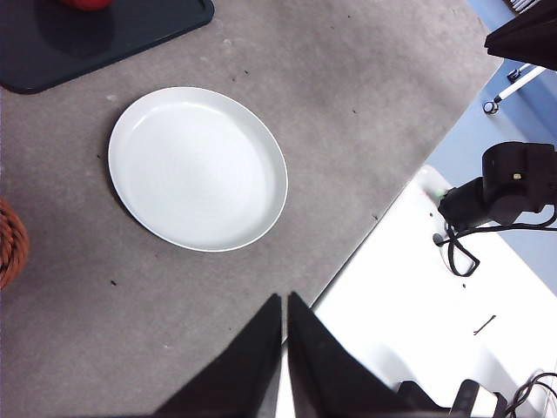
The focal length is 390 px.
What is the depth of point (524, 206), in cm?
45.4
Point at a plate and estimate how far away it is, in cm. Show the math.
Pixel: (197, 168)
Opposite edges: (113, 127), (281, 211)
Size in the image = √((281 − 113)² + (211 − 127)²) = 188 px
Actual size ≈ 18.9 cm
Distance from the camera = focal length × actual size ÷ size in the image = 390 × 18.9 ÷ 188 = 39.2 cm
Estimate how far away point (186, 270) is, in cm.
38.0
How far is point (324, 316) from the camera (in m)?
0.431
